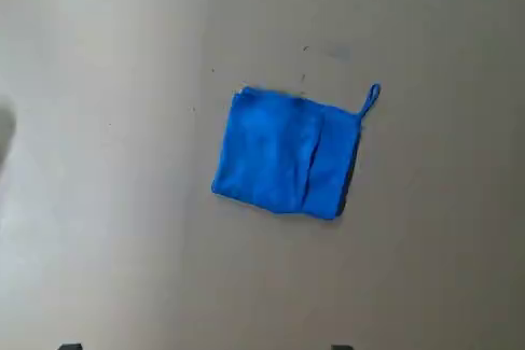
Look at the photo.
Euclidean distance, fingertips → the cloth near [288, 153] (inches)? 16.2 inches.
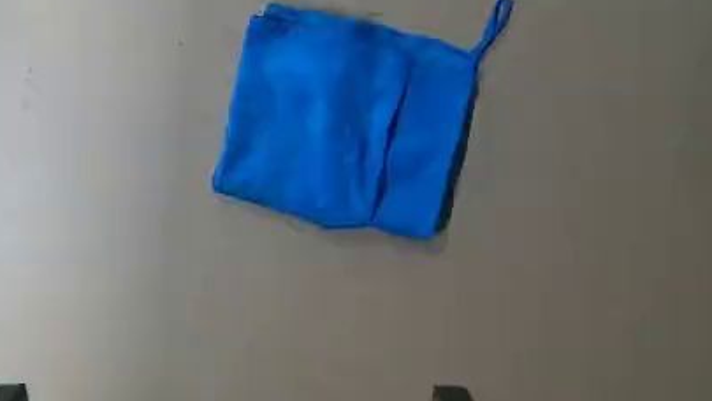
Euclidean distance, fingertips → the cloth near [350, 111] (inches)? 13.9 inches.
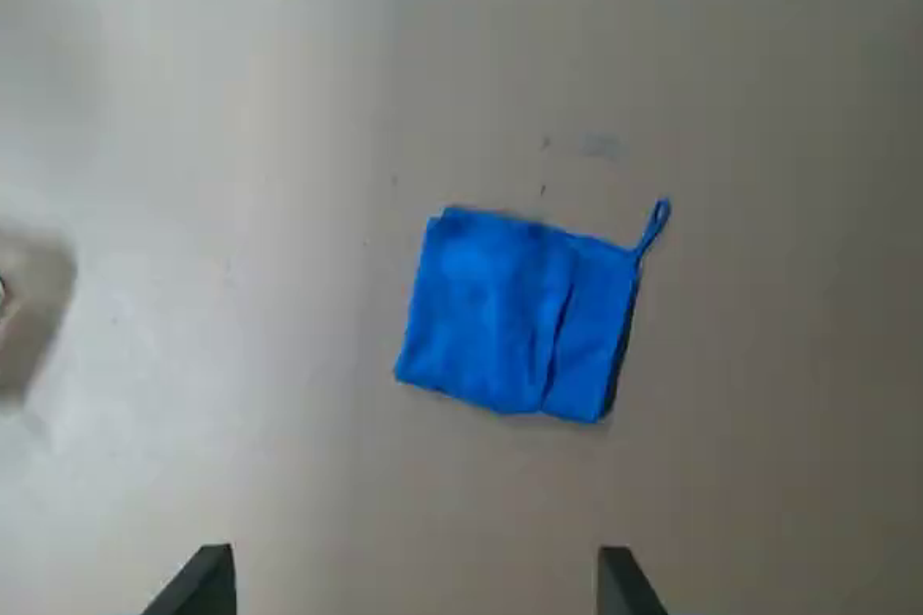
Euclidean distance, fingertips → the cloth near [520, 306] (inches)? 13.4 inches.
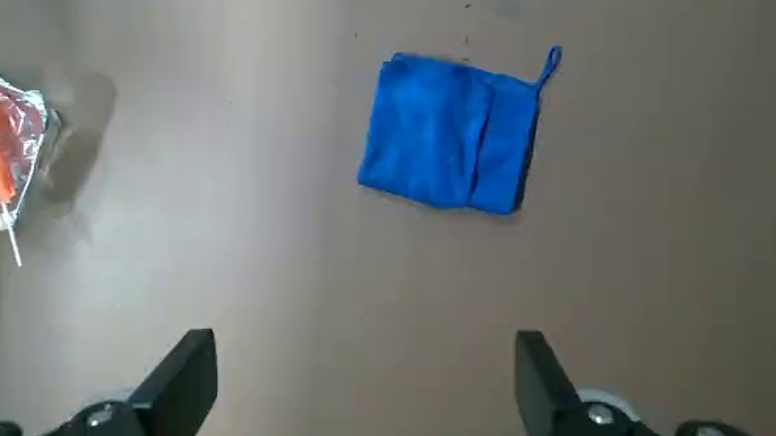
Euclidean distance, fingertips → the cloth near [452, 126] (inches)? 15.4 inches.
